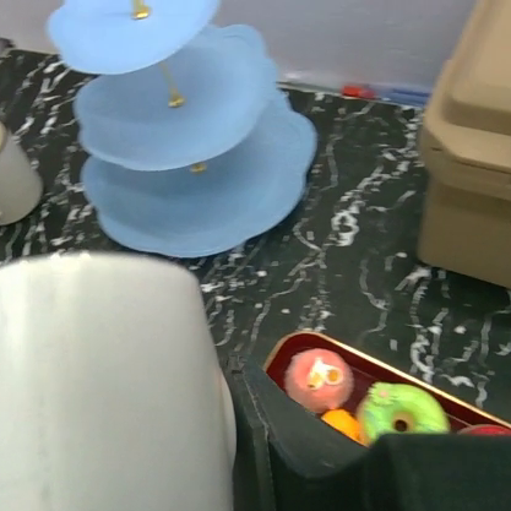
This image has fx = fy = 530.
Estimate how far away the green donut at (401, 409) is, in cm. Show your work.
Physical size ≈ 6.1 cm
Opposite edges: (359, 414), (437, 404)
Apparent size = √((437 − 359)² + (414 − 404)²) = 79 px
Depth = focal length × physical size ÷ apparent size = 530 × 6.1 ÷ 79 = 40.9 cm
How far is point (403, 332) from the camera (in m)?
0.48
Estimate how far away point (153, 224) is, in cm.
58.7
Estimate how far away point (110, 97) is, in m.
0.54
